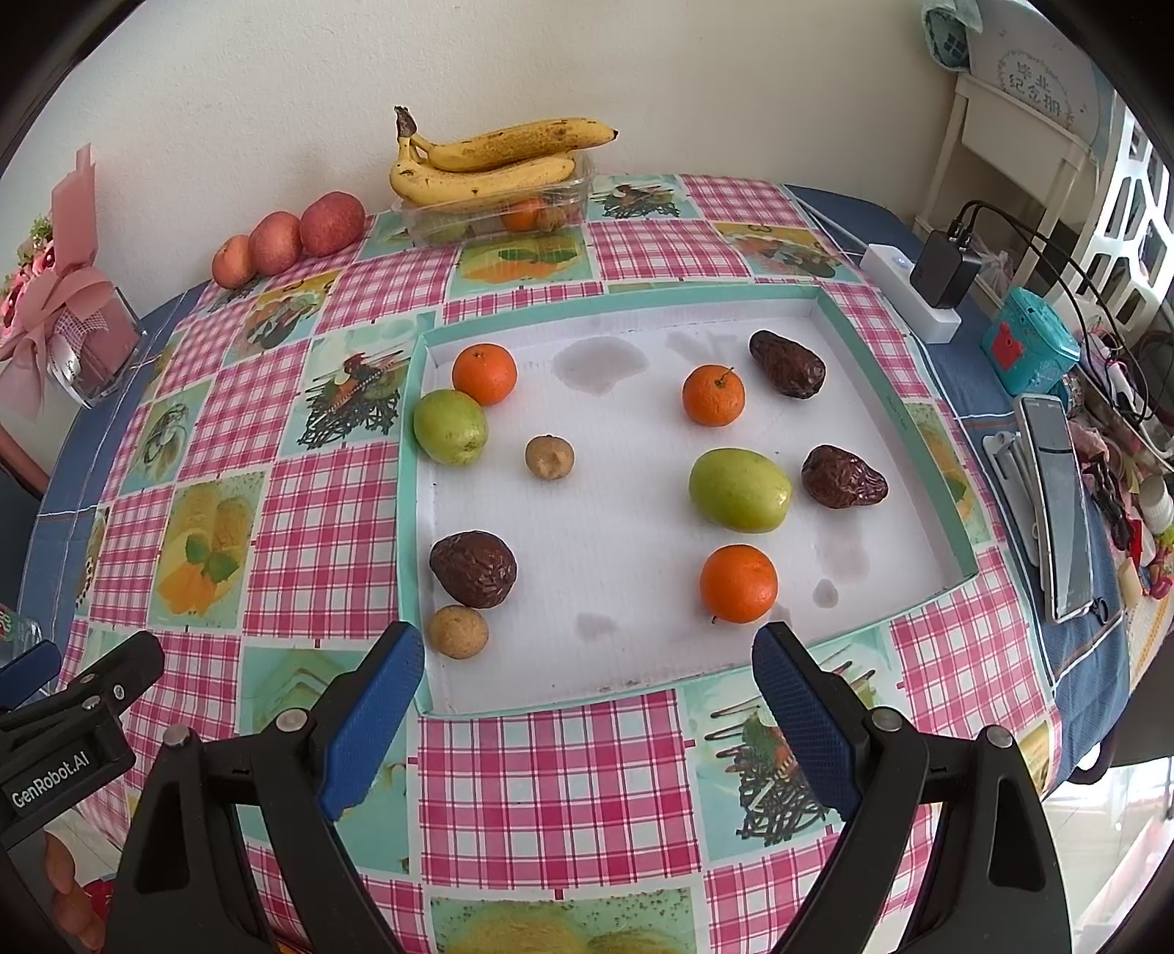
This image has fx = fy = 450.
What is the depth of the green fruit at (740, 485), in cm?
20.8
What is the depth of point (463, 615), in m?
0.187
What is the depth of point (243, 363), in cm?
31.1
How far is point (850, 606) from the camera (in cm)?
19.9
